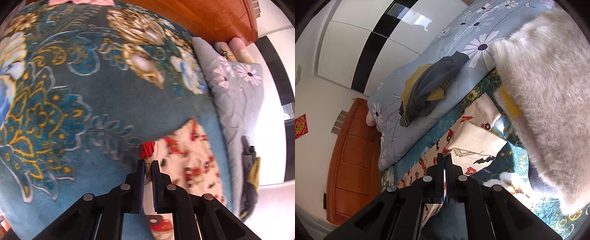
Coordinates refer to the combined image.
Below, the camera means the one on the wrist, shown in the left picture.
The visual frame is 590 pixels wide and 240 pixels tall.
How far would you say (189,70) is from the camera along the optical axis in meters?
0.378

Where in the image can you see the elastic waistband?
[147,149]

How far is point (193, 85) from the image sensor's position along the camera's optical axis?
362 mm

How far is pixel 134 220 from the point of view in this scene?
0.143m

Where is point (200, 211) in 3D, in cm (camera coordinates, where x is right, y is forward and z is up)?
(3.5, 5.6, -5.8)

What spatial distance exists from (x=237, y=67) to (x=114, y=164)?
36.50 inches

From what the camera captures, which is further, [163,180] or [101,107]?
[101,107]

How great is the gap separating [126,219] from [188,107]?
0.947 ft

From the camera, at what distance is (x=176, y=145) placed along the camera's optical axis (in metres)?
0.230

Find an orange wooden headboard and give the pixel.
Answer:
(198,14)

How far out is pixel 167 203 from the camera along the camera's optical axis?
0.205 ft

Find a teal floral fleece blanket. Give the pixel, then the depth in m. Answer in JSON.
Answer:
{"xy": [69, 103], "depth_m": 0.141}

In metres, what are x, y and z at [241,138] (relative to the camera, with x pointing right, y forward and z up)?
(0.489, 0.481, -0.082)

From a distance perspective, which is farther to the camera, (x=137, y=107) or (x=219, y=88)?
(x=219, y=88)

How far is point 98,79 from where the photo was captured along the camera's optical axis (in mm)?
179

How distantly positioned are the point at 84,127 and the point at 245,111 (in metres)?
0.910

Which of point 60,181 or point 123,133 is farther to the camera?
point 123,133

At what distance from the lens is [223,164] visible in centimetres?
37.4

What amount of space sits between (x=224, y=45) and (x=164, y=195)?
1163 millimetres

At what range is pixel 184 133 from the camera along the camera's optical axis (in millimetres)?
254
